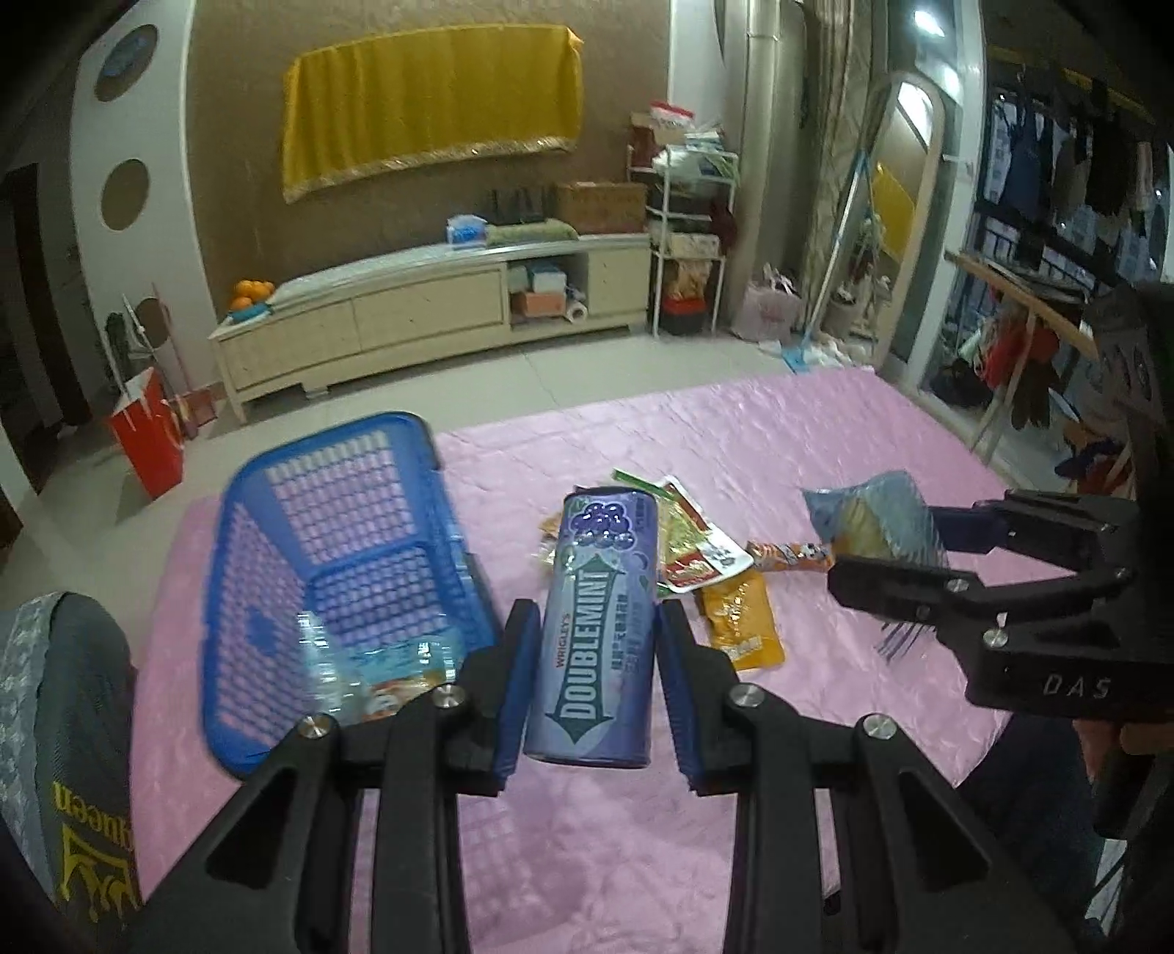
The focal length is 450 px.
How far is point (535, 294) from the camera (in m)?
1.564
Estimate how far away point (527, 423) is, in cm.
55.1
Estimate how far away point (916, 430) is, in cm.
58.5
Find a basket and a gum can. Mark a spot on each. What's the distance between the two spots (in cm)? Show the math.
Basket: at (331, 558), depth ≈ 36.9 cm
Gum can: at (596, 632), depth ≈ 10.4 cm
Offset across the image ≈ 25.0 cm
Depth offset = 36.9 - 10.4 = 26.5 cm
Total distance = sqrt(offset across the image^2 + depth offset^2) = sqrt(25.0^2 + 26.5^2) = 36.4 cm
